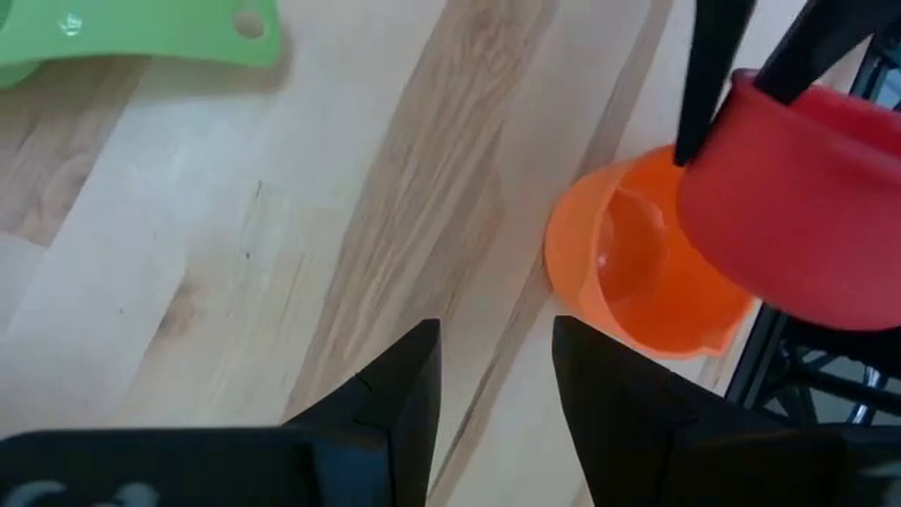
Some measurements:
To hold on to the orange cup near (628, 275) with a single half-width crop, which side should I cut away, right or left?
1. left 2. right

1.

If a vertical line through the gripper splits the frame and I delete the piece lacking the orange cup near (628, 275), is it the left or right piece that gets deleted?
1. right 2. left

2.

